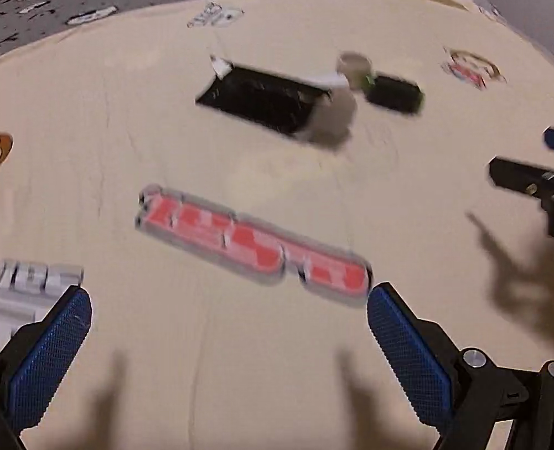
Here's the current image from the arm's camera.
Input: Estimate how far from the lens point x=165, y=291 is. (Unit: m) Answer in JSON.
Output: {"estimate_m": 0.167}
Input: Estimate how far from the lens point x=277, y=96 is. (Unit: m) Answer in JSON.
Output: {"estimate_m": 0.229}
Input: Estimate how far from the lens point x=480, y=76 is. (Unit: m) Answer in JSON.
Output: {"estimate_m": 0.338}
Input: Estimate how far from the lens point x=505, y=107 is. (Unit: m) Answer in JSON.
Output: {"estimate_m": 0.300}
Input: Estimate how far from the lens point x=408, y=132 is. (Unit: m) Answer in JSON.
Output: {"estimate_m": 0.258}
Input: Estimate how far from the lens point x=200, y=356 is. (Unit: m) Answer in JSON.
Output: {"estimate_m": 0.149}
